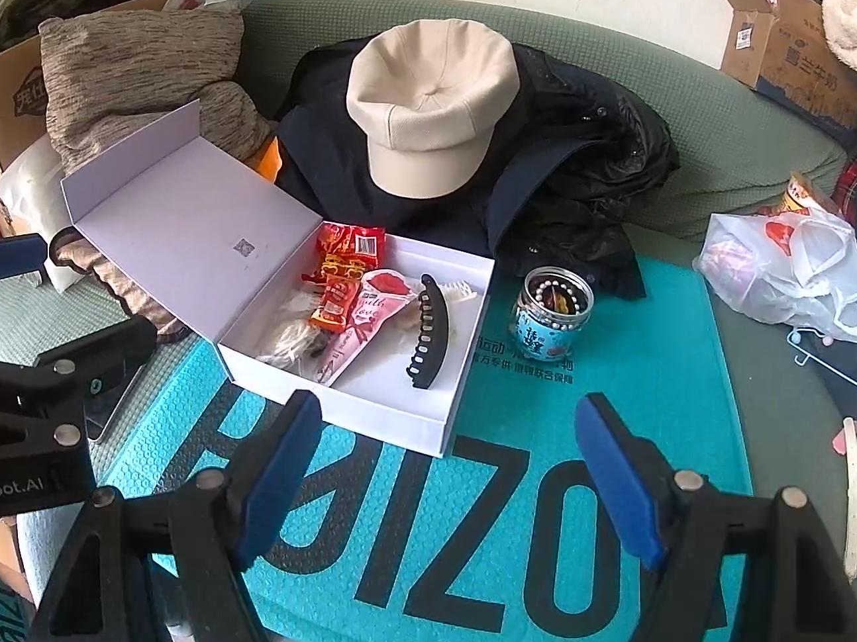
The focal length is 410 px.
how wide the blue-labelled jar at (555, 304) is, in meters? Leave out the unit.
0.070

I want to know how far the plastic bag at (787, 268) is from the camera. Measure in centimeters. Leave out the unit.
43.5

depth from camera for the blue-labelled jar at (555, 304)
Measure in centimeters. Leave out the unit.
40.2

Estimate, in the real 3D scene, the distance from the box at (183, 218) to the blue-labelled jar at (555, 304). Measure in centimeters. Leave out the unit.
40.0

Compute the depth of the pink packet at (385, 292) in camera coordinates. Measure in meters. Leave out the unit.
0.425

